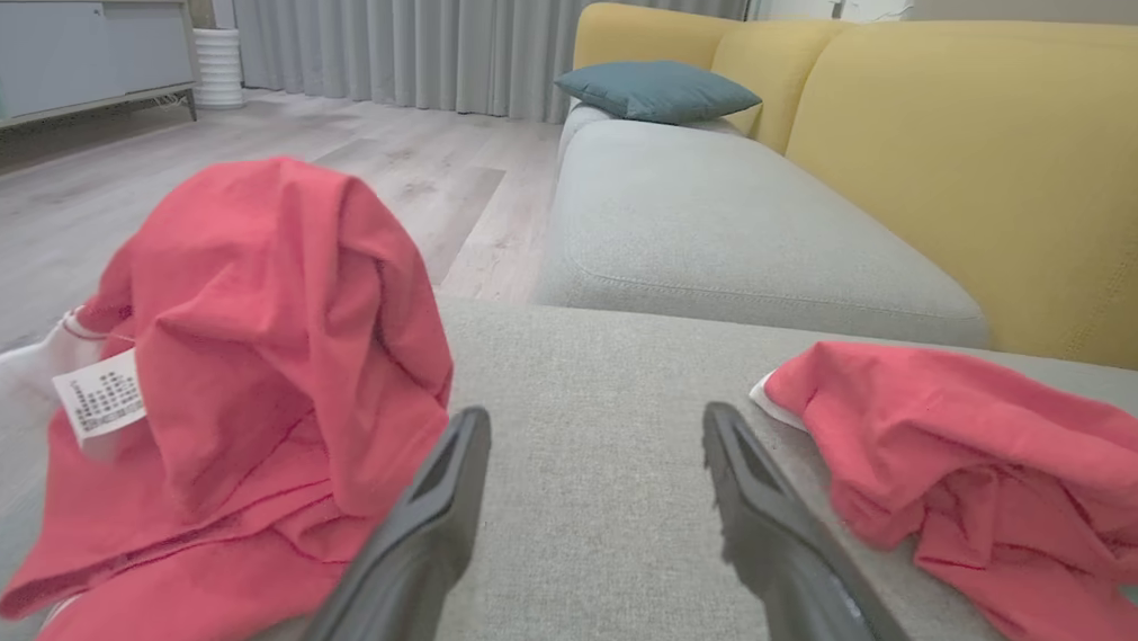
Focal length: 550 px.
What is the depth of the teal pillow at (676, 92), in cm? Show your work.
Physical size ~ 56.6 cm
Endpoints: (565, 92), (751, 92)
Size in the image = 751 - 565 = 186 px
Distance = focal length * physical size / size in the image = 550 * 56.6 / 186 = 167.4 cm
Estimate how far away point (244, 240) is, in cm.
19.0
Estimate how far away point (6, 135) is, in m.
1.94
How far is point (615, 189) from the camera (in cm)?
84.9
